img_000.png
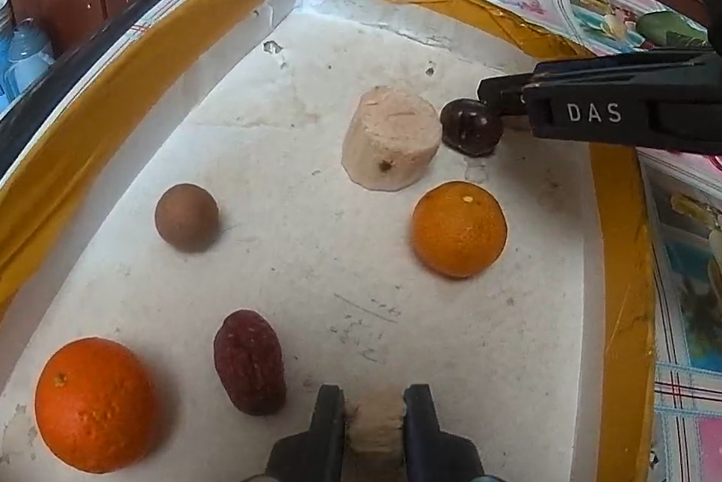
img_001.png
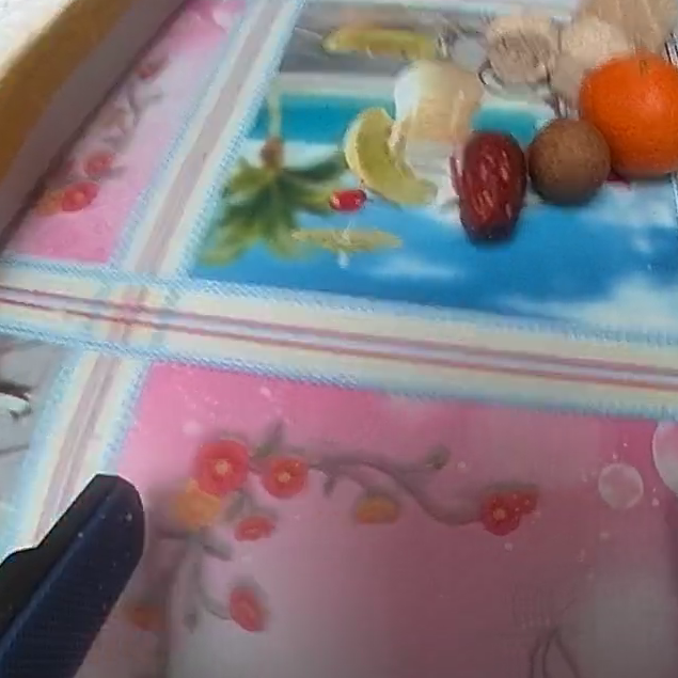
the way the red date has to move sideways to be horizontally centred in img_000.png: right.
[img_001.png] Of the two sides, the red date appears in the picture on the right.
